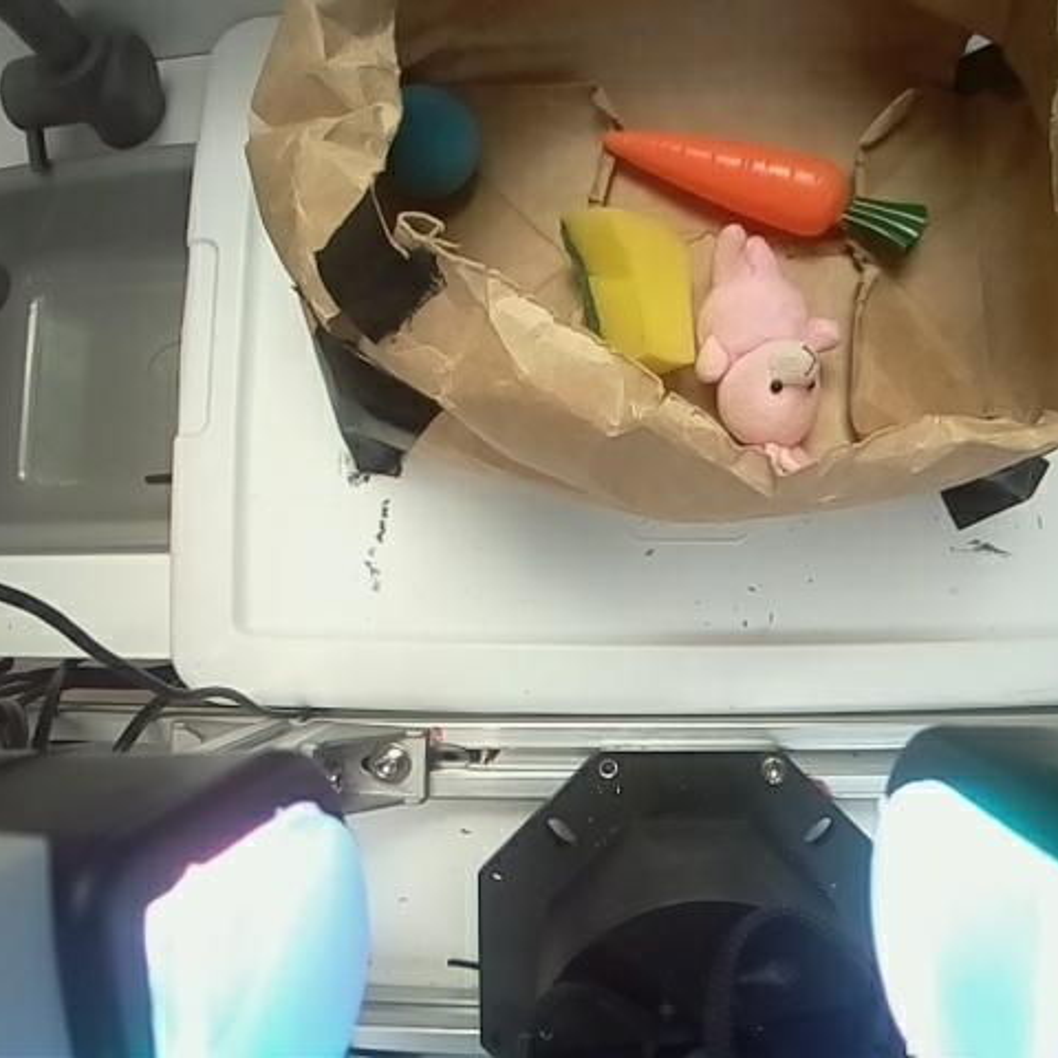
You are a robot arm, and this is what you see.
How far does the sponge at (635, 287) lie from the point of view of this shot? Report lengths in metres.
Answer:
It's about 0.254 metres away.
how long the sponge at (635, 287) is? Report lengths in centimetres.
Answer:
That's around 5.9 centimetres.
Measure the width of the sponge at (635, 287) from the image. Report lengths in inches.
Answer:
I'd put it at 1.5 inches.
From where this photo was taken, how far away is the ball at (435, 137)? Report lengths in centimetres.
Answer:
Estimated at 25.9 centimetres.
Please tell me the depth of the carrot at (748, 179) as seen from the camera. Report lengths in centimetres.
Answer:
The camera is 26.7 centimetres from the carrot at (748, 179).
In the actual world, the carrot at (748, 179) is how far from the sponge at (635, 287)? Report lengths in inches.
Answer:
Around 2.6 inches.
